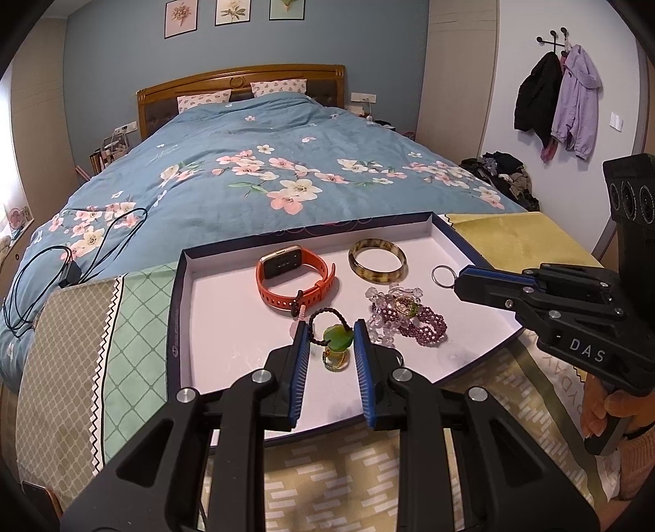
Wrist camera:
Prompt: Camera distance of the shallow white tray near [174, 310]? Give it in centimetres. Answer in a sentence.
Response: The range from the camera to the shallow white tray near [174, 310] is 17.1 cm.

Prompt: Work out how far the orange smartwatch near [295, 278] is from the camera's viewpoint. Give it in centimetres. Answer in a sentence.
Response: The camera sees the orange smartwatch near [295, 278] at a depth of 24.2 cm.

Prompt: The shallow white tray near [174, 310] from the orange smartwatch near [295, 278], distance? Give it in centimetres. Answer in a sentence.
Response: The Euclidean distance from the shallow white tray near [174, 310] to the orange smartwatch near [295, 278] measures 11.7 cm.

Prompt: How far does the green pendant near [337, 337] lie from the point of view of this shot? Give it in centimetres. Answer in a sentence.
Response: From where the picture was taken, the green pendant near [337, 337] is about 12.6 cm away.

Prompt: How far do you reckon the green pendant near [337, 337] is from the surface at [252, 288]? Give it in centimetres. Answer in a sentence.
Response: The real-world distance between the green pendant near [337, 337] and the surface at [252, 288] is approximately 13.1 cm.

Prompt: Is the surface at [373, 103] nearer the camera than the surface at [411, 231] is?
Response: nope

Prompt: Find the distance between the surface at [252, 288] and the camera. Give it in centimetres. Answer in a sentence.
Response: The estimated depth of the surface at [252, 288] from the camera is 23.0 cm.

